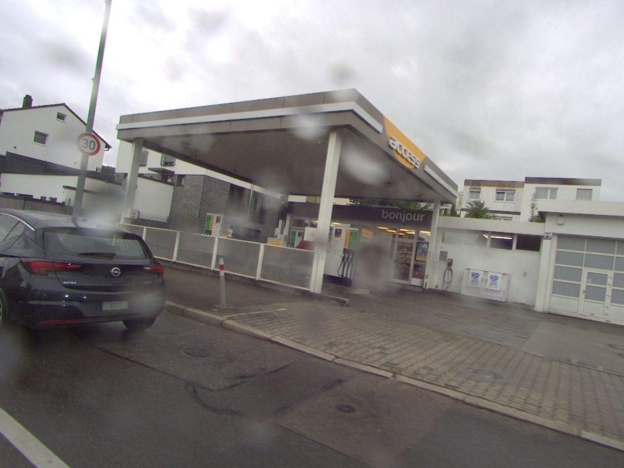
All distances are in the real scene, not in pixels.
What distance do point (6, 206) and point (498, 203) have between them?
39376mm

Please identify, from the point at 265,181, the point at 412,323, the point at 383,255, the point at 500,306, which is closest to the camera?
the point at 412,323

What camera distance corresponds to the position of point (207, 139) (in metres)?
14.5

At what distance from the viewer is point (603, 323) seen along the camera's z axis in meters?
13.9

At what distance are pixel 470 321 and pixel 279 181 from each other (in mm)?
12706

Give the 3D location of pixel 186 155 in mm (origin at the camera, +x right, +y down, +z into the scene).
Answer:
(-5589, -3379, 17702)

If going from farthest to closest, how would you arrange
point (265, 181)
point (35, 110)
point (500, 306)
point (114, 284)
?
point (35, 110)
point (265, 181)
point (500, 306)
point (114, 284)

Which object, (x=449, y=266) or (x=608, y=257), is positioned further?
(x=449, y=266)

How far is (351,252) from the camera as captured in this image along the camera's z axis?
13.3m

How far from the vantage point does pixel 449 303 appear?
14.2m

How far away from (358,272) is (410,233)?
31.2ft

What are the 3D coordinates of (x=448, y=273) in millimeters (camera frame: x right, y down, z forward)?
(6519, 1806, 17947)

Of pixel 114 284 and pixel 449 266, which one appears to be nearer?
pixel 114 284

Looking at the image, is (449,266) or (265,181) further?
(265,181)

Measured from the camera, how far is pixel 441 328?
27.2ft

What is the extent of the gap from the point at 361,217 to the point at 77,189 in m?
15.7

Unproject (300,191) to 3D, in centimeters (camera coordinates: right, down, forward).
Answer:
(-64, -236, 2217)

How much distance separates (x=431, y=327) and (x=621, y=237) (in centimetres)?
1095

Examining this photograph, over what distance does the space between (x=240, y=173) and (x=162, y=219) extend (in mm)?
9393

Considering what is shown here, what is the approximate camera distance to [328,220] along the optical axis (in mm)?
10231

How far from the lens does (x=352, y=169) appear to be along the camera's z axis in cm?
1501

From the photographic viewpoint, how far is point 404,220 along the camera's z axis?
19.0 meters

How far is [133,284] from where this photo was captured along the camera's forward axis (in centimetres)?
459
